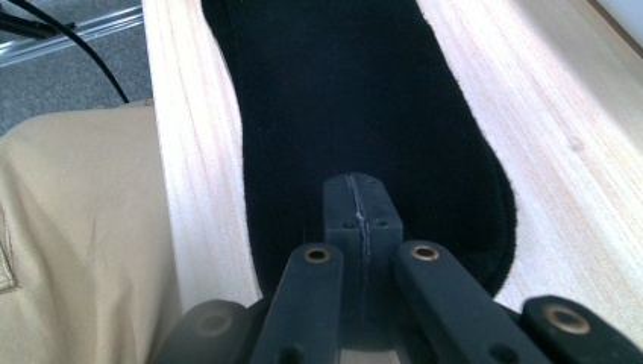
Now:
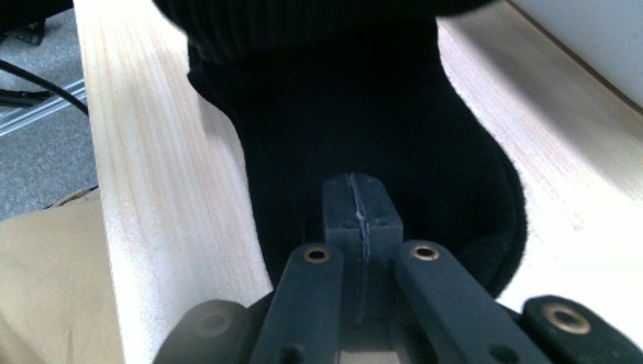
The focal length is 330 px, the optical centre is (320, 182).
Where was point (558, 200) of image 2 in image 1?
[564, 126]
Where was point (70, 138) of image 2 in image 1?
[80, 76]
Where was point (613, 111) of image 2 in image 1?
[626, 60]
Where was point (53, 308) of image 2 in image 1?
[80, 198]
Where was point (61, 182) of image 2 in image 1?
hidden
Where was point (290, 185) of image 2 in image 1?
moved
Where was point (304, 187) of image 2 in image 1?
moved
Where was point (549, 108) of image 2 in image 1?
[569, 52]
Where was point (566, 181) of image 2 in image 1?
[573, 111]
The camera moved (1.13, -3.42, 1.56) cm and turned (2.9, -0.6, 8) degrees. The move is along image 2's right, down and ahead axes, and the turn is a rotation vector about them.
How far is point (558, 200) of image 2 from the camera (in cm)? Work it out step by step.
In image 1: (564, 126)
Lens distortion: small
With the camera's turn undone = (564, 126) rotated by (-2.9, 0.6, -8) degrees = (558, 109)
Parallax in y = 109 - 200 = -91 px
Pixels from centre = 109 - 182 = -73 px
Depth = (focal length * move down - pixels from centre * move ahead) / parallax = (330 * (-3.42) - (-73) * 1.56) / (-91) = (-1128.6 - (-113.88)) / (-91) = -1014.72 / (-91) = 11.2 cm
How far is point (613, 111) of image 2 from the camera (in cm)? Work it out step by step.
In image 1: (626, 60)
Lens distortion: small
With the camera's turn undone = (626, 60) rotated by (-2.9, 0.6, -8) degrees = (607, 37)
Parallax in y = 37 - 111 = -74 px
Pixels from centre = 37 - 182 = -145 px
Depth = (focal length * move down - pixels from centre * move ahead) / parallax = (330 * (-3.42) - (-145) * 1.56) / (-74) = (-1128.6 - (-226.2)) / (-74) = -902.4 / (-74) = 12.2 cm
